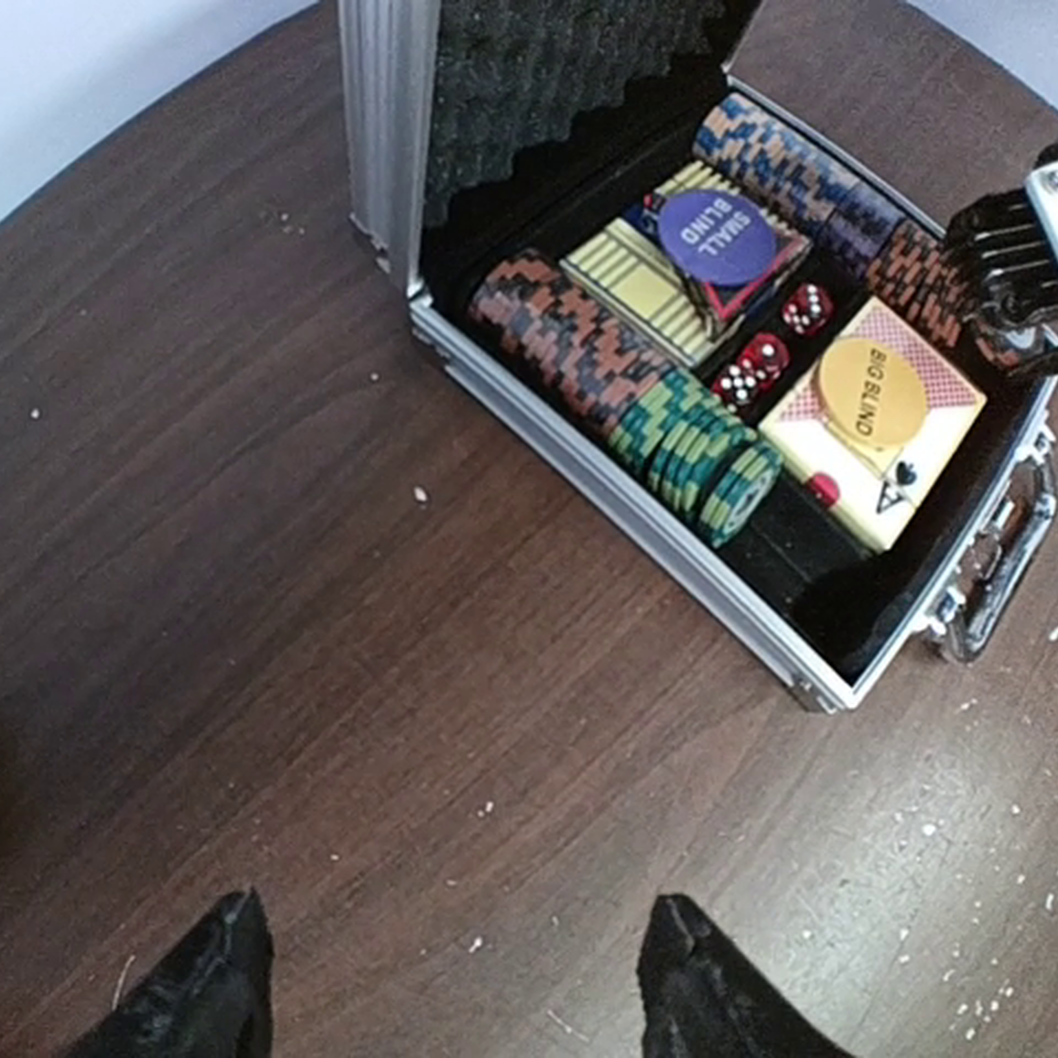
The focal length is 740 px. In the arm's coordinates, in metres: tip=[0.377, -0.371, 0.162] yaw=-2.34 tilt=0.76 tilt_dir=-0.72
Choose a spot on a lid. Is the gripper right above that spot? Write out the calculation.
Lid: pixel (459, 87)
Going straight down, the gripper lands at: (476, 855)
Gap right in the image ≈ 0.000 m
Gap up in the image ≈ 0.207 m
Image right, in the arm's axes = (cos(yaw), sin(yaw)) = (cos(-2.34), sin(-2.34)) = (-0.696, -0.718)
Image up, in the arm's axes = (-sin(yaw), cos(yaw)) = (0.718, -0.696)
Move = gap right * image right + gap up * image up = 0.000 * (-0.696, -0.718) + 0.207 * (0.718, -0.696) = (0.149, -0.144) m
Target = tip + move = (0.377, -0.371) + (0.149, -0.144) = (0.526, -0.515) m
Length of the move = sqrt(0.149^2 + (-0.144)^2) = 0.207 m
Lined up (within 0.02 m)? 0.207 >= 0.02, so no
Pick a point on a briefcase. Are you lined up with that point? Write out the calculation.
Briefcase: pixel (699, 307)
Going straight down, the gripper lands at: (476, 855)
Gap right in the image ≈ 0.085 m
Gap up in the image ≈ 0.188 m
Image right, in the arm's axes = (cos(yaw), sin(yaw)) = (cos(-2.34), sin(-2.34)) = (-0.696, -0.718)
Image up, in the arm's axes = (-sin(yaw), cos(yaw)) = (0.718, -0.696)
Move = gap right * image right + gap up * image up = 0.085 * (-0.696, -0.718) + 0.188 * (0.718, -0.696) = (0.076, -0.192) m
Target = tip + move = (0.377, -0.371) + (0.076, -0.192) = (0.453, -0.563) m
Length of the move = sqrt(0.076^2 + (-0.192)^2) = 0.206 m
Lined up (within 0.02 m)? 0.206 >= 0.02, so no
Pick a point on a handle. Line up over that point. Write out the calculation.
Handle: pixel (964, 627)
Going straight down, the gripper lands at: (476, 855)
Gap right in the image ≈ 0.182 m
Gap up in the image ≈ 0.068 m
Image right, in the arm's axes = (cos(yaw), sin(yaw)) = (cos(-2.34), sin(-2.34)) = (-0.696, -0.718)
Image up, in the arm's axes = (-sin(yaw), cos(yaw)) = (0.718, -0.696)
Move = gap right * image right + gap up * image up = 0.182 * (-0.696, -0.718) + 0.068 * (0.718, -0.696) = (-0.078, -0.178) m
Target = tip + move = (0.377, -0.371) + (-0.078, -0.178) = (0.299, -0.549) m
Length of the move = sqrt((-0.078)^2 + (-0.178)^2) = 0.194 m
Lined up to begin with (within 0.02 m)? 0.194 >= 0.02, so no
